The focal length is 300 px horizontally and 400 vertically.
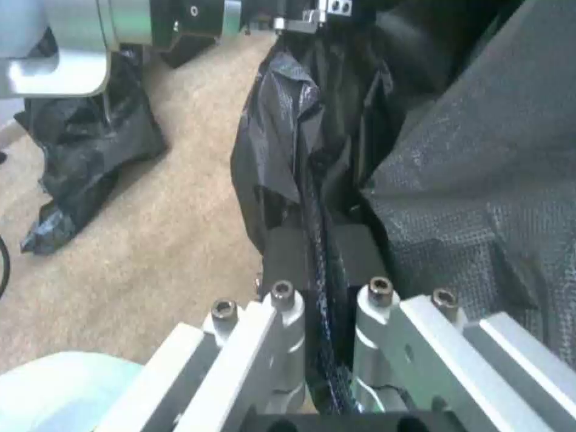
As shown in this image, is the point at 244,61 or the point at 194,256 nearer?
the point at 194,256

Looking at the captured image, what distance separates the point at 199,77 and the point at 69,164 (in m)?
0.416

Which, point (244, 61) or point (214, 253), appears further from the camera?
point (244, 61)

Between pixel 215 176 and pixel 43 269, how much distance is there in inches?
17.31

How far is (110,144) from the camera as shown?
737mm

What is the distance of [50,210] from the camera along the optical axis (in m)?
0.749

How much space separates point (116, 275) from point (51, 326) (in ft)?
0.483

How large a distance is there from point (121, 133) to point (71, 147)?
0.141m

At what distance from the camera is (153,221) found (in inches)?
27.98

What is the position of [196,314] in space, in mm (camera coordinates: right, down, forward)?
(-181, 146, 584)

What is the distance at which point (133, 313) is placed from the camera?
606mm

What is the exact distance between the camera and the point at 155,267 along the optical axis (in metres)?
0.649

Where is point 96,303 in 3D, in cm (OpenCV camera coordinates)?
(-41.3, 14.2, 63.3)

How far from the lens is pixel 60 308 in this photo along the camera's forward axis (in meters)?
0.643

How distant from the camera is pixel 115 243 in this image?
2.296 feet

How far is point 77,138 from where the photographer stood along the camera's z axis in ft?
2.557

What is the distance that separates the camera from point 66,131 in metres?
0.780

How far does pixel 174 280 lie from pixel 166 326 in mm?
76

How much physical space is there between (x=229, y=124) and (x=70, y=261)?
46.6 cm

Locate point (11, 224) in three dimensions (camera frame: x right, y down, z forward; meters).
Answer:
(-0.745, 0.018, 0.791)
